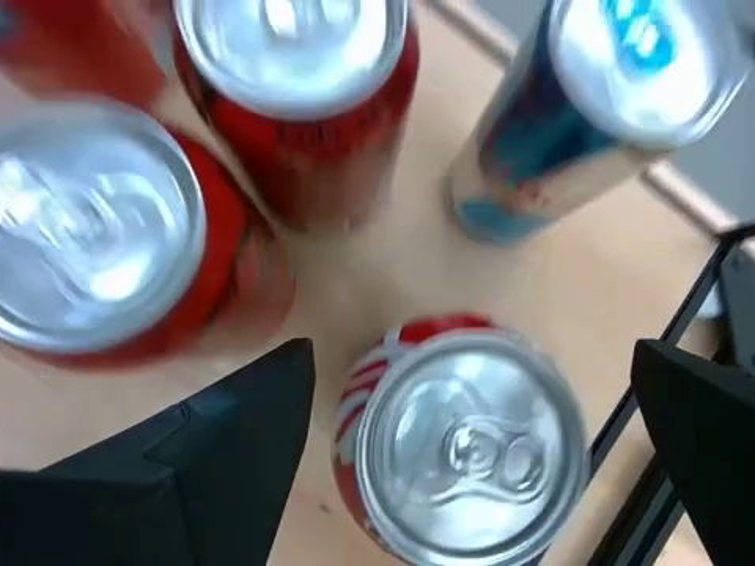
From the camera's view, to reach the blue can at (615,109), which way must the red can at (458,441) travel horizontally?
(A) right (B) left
(A)
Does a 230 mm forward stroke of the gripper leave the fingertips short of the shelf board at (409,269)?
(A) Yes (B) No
(B)
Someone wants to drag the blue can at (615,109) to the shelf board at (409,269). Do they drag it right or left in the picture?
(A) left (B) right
(A)
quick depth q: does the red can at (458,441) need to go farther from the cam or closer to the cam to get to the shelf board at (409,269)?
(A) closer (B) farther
(B)
